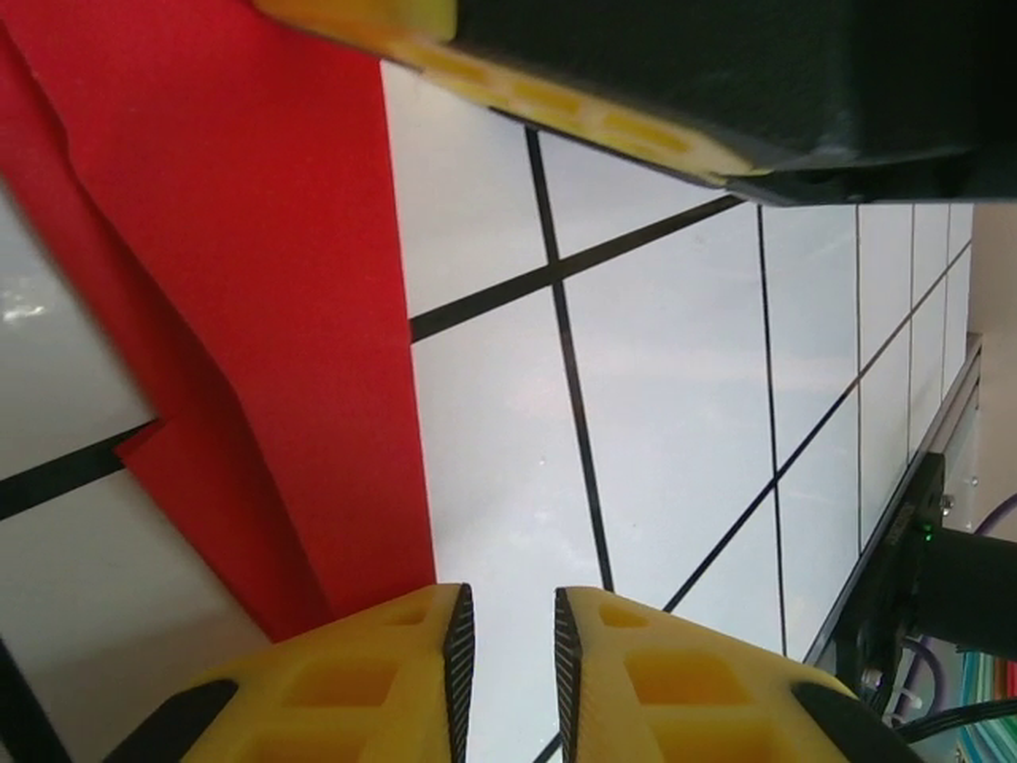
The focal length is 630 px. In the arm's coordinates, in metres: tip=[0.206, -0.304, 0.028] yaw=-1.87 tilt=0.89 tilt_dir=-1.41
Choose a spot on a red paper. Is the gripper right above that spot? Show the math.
Red paper: at (228, 135)
Going straight down, the gripper lands at: (432, 579)
Error right in the picture: about -0.032 m
Error up in the picture: about 0.066 m
Picture right, in the arm's axes = (cos(yaw), sin(yaw)) = (cos(-1.87), sin(-1.87)) = (-0.295, -0.956)
Picture up, in the arm's axes = (-sin(yaw), cos(yaw)) = (0.956, -0.295)
Move = error right * picture right + error up * picture up = -0.032 * (-0.295, -0.956) + 0.066 * (0.956, -0.295) = (0.073, 0.011) m
Goal = tip + move = (0.206, -0.304) + (0.073, 0.011) = (0.279, -0.293) m
Length of the move = sqrt(0.073^2 + 0.011^2) = 0.074 m
Lined up (within 0.02 m)? 0.074 >= 0.02, so no
